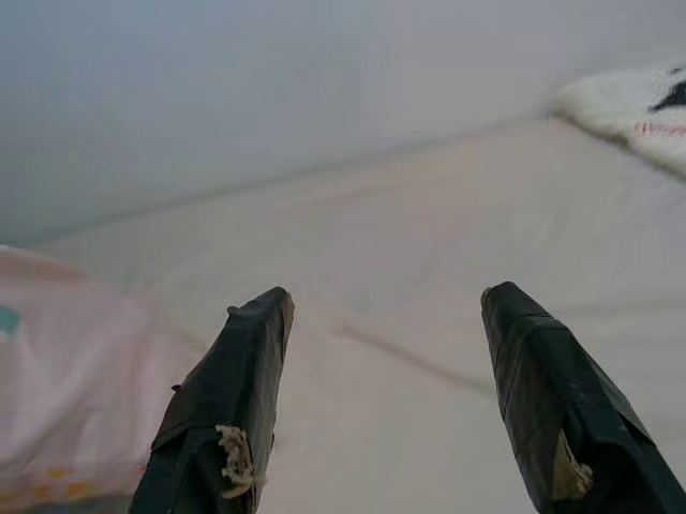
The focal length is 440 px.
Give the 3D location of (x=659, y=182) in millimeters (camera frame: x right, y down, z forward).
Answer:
(516, -116, 707)

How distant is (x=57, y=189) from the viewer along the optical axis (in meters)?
0.875

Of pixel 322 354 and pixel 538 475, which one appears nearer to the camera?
pixel 538 475

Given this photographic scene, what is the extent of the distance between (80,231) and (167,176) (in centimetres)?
22.6

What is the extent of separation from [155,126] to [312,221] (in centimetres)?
36.6

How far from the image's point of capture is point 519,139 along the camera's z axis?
0.914m

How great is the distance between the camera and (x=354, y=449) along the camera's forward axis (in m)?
0.428

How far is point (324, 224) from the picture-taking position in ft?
2.609

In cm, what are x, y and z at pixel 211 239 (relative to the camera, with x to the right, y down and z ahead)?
(-24.6, -2.6, 81.6)

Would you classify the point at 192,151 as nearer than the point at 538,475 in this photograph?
No

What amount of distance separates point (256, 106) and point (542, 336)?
872mm

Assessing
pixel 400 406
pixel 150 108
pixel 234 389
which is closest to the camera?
pixel 234 389

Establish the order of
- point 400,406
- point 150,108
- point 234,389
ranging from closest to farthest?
point 234,389 < point 400,406 < point 150,108

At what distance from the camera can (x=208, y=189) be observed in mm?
935

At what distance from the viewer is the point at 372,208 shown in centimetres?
80.8

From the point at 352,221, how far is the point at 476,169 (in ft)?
0.886

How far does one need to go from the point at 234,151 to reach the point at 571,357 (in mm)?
902

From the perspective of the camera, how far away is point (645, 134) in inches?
30.57

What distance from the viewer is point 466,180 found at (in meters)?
0.826

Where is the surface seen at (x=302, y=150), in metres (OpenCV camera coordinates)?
(-0.086, -0.219, 0.931)

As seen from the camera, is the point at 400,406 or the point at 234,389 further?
the point at 400,406

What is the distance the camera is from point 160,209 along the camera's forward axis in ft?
3.074

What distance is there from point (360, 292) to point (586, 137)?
0.602m
